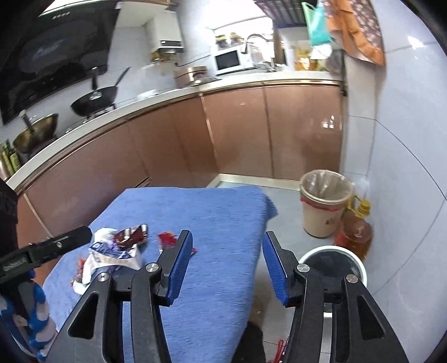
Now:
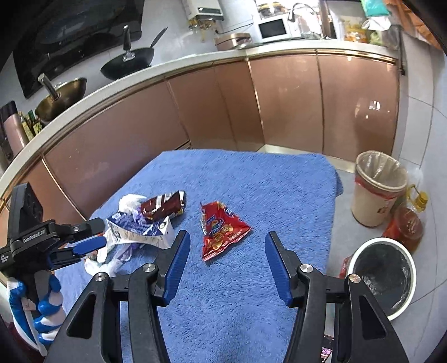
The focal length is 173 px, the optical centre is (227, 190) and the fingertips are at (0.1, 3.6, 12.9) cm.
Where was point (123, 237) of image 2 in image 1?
[103, 261]
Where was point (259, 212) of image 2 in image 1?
[202, 237]
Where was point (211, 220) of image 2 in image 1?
[165, 245]
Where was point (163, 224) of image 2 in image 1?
[132, 249]
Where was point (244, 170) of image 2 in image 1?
[191, 204]
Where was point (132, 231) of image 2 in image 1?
[110, 256]
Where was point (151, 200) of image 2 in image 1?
[121, 232]
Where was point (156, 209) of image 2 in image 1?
[126, 239]
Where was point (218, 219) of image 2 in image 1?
[170, 244]
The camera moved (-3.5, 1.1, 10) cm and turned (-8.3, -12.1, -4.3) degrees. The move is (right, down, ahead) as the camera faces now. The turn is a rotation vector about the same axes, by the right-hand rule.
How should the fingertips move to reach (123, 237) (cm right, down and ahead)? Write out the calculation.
In image 1: (103, 261)
Lens distortion: too large to triangulate
Depth by eye ≈ 24.8 cm
Right of the camera ≈ -17.7 cm
Down from the camera ≈ 8.0 cm
From the fingertips = (right, down, depth) - fingertips = (-17.7, 8.0, 24.8) - (0.1, 3.6, 12.9) = (-17.8, 4.4, 11.9) cm
If I closed now, would that point be between the fingertips? no
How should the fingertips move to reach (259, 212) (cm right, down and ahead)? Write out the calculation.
In image 1: (202, 237)
Lens distortion: too large to triangulate
Depth by eye ≈ 28.0 cm
Right of the camera ≈ 5.3 cm
Down from the camera ≈ 3.7 cm
From the fingertips = (right, down, depth) - fingertips = (5.3, 3.7, 28.0) - (0.1, 3.6, 12.9) = (5.2, 0.1, 15.1) cm
If I closed now, would that point be between the fingertips? no
